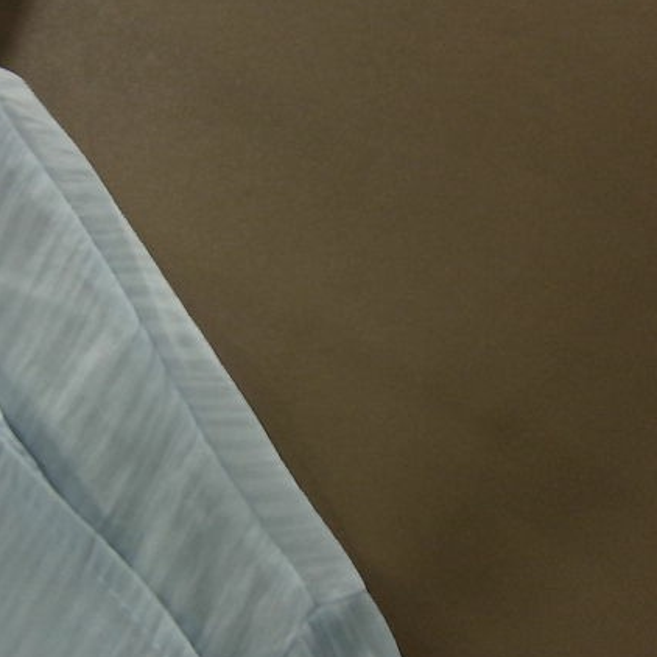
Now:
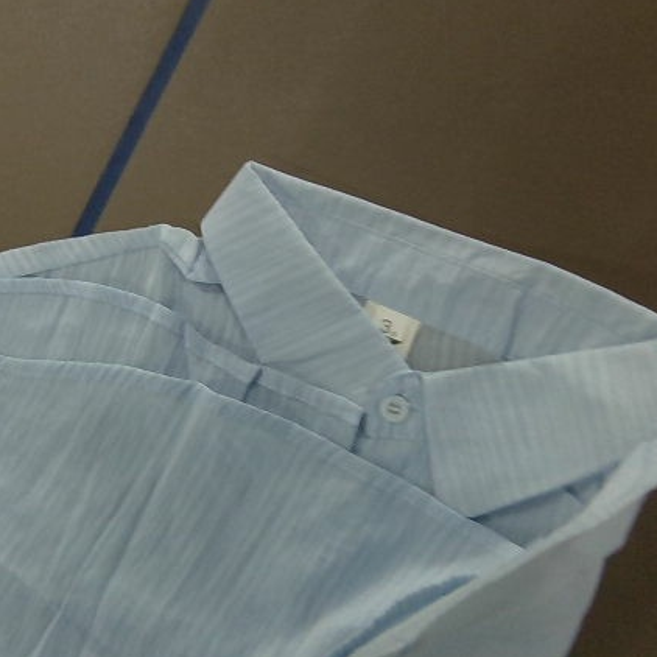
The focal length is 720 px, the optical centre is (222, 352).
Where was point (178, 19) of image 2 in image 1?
out of view
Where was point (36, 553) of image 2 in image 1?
out of view
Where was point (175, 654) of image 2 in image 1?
out of view
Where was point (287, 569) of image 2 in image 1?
out of view
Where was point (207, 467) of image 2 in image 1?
out of view
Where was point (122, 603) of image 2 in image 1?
out of view
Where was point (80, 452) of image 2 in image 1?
out of view
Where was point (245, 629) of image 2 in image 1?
out of view
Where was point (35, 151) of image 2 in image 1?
out of view
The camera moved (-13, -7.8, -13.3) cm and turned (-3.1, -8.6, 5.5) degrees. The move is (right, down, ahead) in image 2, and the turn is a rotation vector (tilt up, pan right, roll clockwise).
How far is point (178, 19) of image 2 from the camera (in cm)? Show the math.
Same point in image 1: out of view, so can't triangulate
Depth ≈ 35.3 cm
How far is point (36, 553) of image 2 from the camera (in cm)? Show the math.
Same point in image 1: out of view, so can't triangulate
Depth ≈ 35.4 cm
